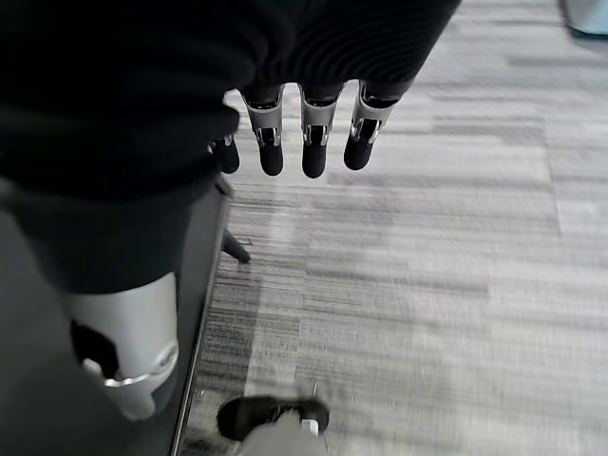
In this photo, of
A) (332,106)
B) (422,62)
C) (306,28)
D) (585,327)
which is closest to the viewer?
(306,28)

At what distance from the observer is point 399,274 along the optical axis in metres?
0.561

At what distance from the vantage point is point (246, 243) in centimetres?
62.6

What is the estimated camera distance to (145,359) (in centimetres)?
7.0

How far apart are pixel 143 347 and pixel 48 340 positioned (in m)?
0.132

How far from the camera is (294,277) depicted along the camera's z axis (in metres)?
0.592

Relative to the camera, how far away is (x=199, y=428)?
0.542 meters

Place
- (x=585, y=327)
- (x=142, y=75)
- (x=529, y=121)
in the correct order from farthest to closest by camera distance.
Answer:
(x=529, y=121) > (x=585, y=327) > (x=142, y=75)

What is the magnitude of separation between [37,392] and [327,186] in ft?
1.843

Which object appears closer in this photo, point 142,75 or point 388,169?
point 142,75

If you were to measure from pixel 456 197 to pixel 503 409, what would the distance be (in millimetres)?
375

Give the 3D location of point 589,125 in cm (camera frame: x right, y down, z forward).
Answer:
(60.8, -23.8, 59.7)

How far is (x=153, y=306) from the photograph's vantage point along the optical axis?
66mm

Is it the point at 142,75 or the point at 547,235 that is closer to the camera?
the point at 142,75

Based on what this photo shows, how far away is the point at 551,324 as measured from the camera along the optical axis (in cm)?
50.4

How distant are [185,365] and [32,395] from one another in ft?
0.556

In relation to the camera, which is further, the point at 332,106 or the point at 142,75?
the point at 332,106

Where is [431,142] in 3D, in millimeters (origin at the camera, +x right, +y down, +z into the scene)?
(298, -212, 627)

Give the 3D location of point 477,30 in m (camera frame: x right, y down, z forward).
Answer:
(0.437, -0.495, 0.693)

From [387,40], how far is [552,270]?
63.9 cm

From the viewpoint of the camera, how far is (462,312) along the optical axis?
1.732 ft

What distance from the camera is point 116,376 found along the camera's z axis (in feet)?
0.226

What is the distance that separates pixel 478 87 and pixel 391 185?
299 mm
